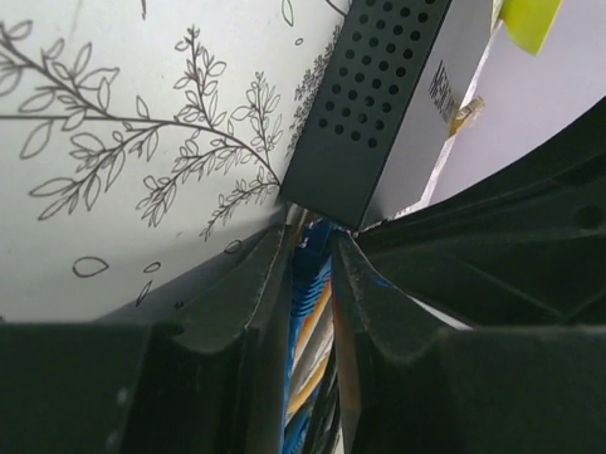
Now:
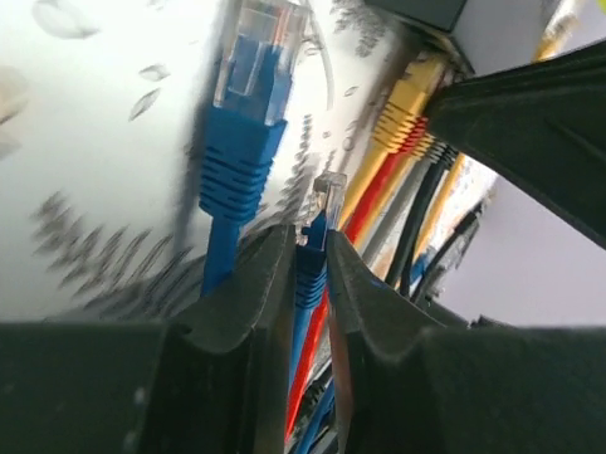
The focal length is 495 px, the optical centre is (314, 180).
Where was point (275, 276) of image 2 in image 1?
on the gripper
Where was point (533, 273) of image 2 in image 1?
hidden
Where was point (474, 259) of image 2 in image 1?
hidden
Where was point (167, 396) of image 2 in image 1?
on the gripper
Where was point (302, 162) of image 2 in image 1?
hidden
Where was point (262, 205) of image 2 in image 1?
hidden
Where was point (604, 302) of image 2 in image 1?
hidden
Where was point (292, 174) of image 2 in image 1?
hidden
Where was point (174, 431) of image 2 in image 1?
on the gripper
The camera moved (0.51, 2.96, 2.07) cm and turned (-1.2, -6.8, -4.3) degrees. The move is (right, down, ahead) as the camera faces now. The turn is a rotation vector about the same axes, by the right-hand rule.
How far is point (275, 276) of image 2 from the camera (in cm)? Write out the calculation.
Match in image 1: it moves with the camera, so can't triangulate
Depth by eye ≈ 10.3 cm
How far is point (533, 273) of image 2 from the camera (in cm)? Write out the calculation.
Match in image 1: hidden, so can't triangulate
Depth by eye ≈ 77.8 cm
